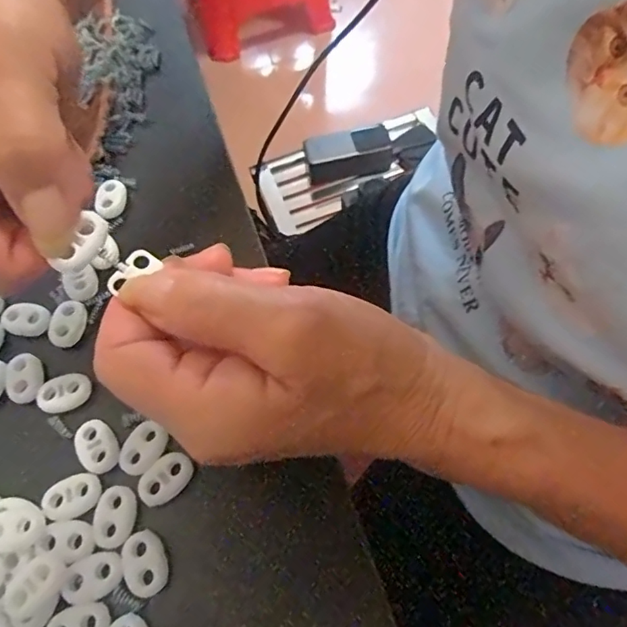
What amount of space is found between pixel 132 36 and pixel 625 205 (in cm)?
30.1

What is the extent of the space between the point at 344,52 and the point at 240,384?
165.4 cm

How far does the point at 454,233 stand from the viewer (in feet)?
0.997

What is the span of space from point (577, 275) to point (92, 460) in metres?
0.203

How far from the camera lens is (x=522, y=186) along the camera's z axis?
20.5cm

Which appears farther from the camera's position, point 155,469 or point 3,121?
point 155,469

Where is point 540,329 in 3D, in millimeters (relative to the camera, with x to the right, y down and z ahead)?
(107, 8, 249)

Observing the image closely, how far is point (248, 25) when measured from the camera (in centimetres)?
134.7

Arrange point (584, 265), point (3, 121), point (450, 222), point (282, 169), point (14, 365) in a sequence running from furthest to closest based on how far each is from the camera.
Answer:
point (282, 169) > point (450, 222) > point (14, 365) > point (584, 265) > point (3, 121)

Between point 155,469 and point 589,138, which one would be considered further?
point 155,469

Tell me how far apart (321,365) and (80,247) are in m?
0.090

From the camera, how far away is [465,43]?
219 mm

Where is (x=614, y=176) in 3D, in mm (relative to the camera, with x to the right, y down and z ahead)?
(95, -43, 166)

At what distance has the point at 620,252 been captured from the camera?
170 mm

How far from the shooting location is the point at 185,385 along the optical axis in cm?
15.5

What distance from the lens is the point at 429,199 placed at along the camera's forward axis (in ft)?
1.074

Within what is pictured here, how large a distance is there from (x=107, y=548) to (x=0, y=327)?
11.7cm

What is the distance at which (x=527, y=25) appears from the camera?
0.588 feet

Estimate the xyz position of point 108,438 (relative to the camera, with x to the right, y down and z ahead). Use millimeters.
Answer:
(-85, 51, 217)

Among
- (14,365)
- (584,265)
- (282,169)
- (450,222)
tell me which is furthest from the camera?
(282,169)

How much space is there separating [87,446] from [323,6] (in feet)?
5.018

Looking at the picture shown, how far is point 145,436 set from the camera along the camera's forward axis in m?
0.216

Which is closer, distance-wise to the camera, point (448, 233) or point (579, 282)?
point (579, 282)
